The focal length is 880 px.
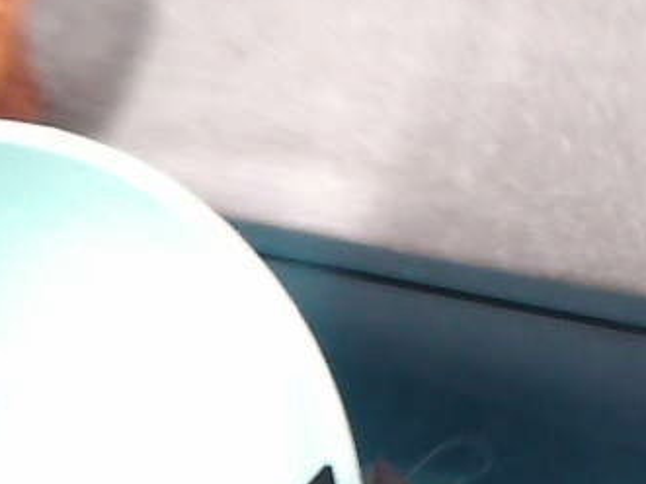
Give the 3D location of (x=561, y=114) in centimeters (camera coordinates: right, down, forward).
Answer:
(8.4, -4.5, 31.0)

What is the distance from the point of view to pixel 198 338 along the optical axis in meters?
0.16

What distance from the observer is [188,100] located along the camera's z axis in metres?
0.36

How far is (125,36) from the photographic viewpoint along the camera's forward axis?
0.38 meters

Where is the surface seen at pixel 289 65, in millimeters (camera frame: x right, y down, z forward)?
(-13, -69, 350)

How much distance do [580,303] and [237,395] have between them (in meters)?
0.15

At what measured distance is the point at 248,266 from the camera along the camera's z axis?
0.11m

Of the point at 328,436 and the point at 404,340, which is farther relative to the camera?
the point at 404,340

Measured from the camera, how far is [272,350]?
150mm

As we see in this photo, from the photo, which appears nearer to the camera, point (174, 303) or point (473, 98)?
point (174, 303)

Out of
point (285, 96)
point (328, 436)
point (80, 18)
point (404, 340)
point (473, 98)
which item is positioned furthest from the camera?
point (80, 18)

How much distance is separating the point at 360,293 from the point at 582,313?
2.94 inches

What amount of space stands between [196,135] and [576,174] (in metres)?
0.15

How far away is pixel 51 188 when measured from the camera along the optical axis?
140 mm

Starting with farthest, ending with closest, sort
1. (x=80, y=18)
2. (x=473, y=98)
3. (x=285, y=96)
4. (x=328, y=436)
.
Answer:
(x=80, y=18) > (x=285, y=96) > (x=473, y=98) > (x=328, y=436)

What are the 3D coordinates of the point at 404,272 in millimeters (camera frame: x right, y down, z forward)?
(28, 10, 297)

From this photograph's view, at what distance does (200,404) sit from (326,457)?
61 millimetres

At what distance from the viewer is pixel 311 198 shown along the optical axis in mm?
325

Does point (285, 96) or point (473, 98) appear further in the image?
point (285, 96)

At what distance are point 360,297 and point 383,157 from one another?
0.06 meters

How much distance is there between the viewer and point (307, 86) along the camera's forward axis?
1.128 ft

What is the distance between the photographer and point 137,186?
124mm
